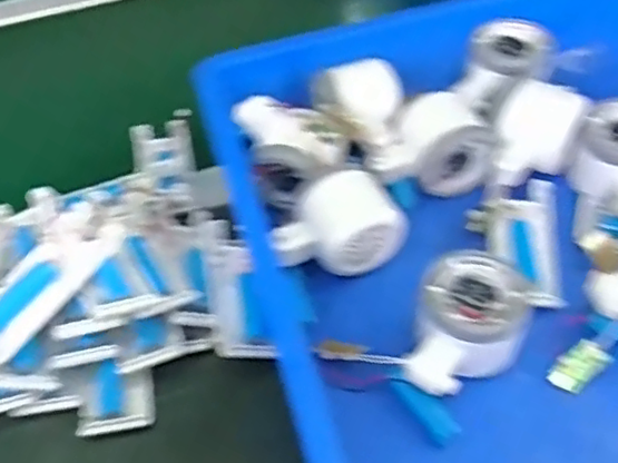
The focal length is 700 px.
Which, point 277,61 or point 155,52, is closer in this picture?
point 277,61

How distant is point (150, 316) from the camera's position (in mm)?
422

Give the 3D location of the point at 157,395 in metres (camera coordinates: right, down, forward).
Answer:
(-0.092, 0.100, 0.423)

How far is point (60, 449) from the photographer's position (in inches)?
15.75

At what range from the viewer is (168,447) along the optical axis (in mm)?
398

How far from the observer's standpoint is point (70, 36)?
2.397ft

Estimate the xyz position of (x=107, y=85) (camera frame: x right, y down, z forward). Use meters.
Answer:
(-0.230, -0.167, 0.789)

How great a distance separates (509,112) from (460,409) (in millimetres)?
212

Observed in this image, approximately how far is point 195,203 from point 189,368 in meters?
0.134

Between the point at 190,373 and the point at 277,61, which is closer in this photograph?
the point at 190,373

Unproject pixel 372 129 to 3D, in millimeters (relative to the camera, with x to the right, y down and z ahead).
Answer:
(46, -73, 506)

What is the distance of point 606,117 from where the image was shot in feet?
1.571

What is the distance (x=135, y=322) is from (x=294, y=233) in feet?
0.372

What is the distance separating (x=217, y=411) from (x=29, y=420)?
0.368 ft

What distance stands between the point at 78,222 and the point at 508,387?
0.894ft

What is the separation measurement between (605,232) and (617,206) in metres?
0.019

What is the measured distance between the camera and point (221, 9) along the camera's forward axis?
82.6 cm

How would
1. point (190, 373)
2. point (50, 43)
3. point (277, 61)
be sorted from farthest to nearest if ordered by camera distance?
1. point (50, 43)
2. point (277, 61)
3. point (190, 373)

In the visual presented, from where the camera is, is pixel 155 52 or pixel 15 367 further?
pixel 155 52

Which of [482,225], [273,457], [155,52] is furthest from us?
[155,52]

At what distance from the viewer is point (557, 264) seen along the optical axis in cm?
46.5

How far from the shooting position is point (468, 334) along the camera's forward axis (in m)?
0.388

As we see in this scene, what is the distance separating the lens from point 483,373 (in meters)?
0.411
